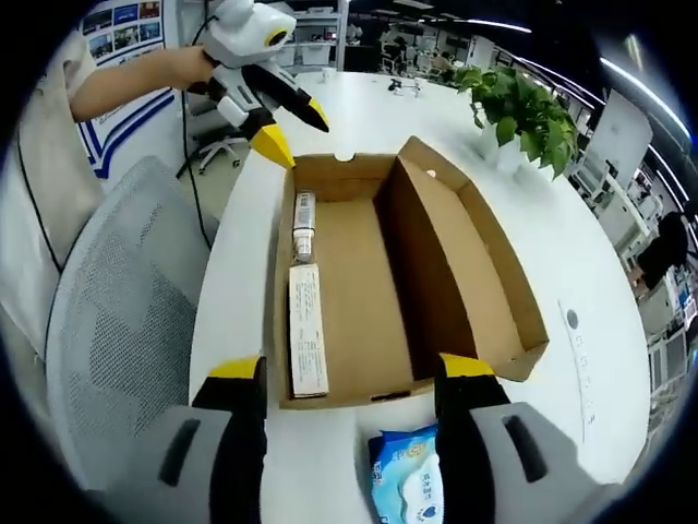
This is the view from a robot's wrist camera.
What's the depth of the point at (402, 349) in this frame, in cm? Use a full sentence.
In this image, the depth of the point at (402, 349) is roughly 23.3 cm.
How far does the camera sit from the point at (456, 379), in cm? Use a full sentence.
From the viewpoint of this photo, the point at (456, 379) is 7.3 cm away.
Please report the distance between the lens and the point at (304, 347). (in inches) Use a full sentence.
The camera sees the point at (304, 347) at a depth of 6.7 in.
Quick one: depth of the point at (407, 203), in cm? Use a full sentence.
Measured from the camera, the point at (407, 203) is 27.8 cm away.
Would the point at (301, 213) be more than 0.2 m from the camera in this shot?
Yes.
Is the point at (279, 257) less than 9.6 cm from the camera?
No.
